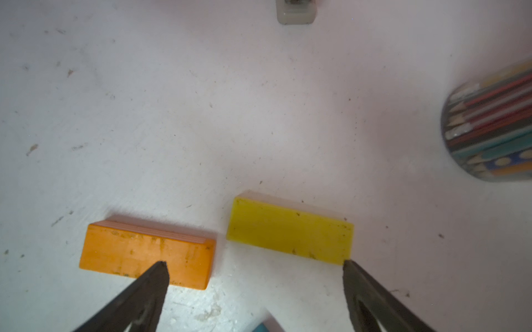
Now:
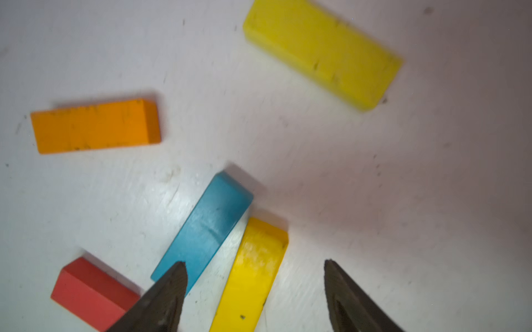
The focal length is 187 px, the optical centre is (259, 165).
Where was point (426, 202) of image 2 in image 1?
out of view
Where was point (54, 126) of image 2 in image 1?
[110, 246]
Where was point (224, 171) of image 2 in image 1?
[263, 323]
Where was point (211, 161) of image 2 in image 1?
[253, 310]
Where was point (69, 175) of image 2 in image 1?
[94, 286]
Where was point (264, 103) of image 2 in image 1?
[314, 269]
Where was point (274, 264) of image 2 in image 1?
out of view
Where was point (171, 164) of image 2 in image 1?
[212, 303]
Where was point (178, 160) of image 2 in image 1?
[221, 301]
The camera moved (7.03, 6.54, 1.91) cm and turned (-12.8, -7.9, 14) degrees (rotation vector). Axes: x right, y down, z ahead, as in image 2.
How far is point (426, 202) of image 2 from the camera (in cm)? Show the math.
In image 1: out of view, so can't triangulate
Estimated depth ≈ 12.5 cm
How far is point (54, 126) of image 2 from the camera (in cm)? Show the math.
In image 1: (110, 246)
Lens distortion: small, but non-square pixels can throw off triangulation
Estimated depth ≈ 12.6 cm
